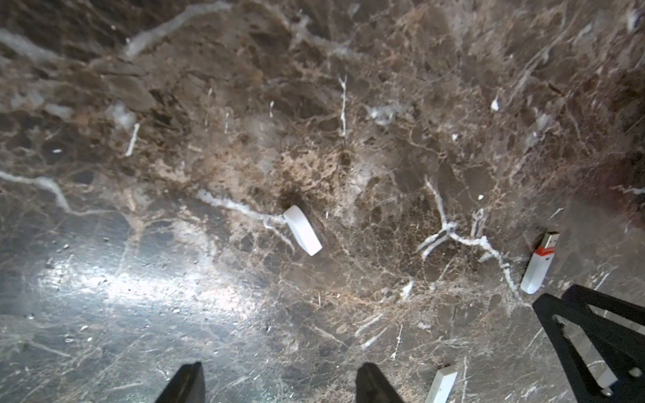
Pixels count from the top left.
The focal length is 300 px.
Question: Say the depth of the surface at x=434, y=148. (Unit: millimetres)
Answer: 186 millimetres

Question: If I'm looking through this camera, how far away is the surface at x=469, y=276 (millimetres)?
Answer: 254 millimetres

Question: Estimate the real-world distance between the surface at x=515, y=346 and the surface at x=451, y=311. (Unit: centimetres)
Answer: 14.1 centimetres

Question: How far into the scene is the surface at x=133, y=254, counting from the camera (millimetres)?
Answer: 120 millimetres

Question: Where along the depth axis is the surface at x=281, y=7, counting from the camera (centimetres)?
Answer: 11.9 centimetres

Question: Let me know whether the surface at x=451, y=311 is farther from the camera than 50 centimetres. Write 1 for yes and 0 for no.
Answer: 0

